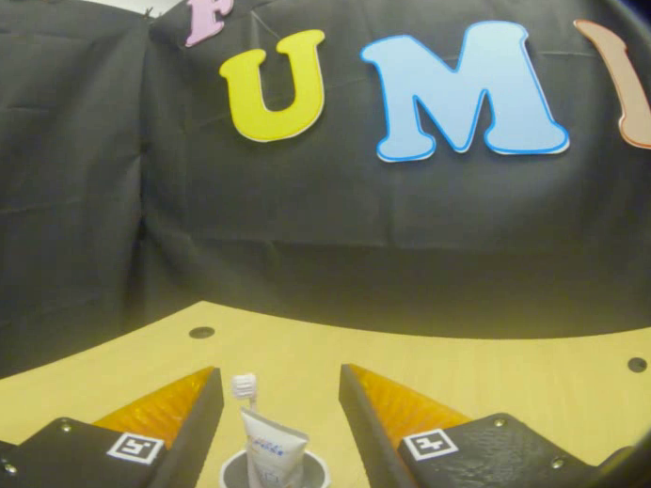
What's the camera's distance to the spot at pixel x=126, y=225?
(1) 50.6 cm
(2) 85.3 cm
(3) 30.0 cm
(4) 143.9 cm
(2) 85.3 cm
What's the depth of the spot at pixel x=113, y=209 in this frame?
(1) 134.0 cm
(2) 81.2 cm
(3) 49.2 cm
(2) 81.2 cm
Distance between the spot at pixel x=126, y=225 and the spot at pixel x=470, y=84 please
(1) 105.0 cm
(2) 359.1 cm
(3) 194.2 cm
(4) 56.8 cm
(1) 105.0 cm
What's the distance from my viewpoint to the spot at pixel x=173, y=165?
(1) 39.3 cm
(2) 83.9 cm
(2) 83.9 cm
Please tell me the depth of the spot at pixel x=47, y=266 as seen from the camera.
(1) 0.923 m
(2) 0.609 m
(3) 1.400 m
(2) 0.609 m
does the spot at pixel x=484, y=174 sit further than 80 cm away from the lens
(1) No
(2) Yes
(1) No
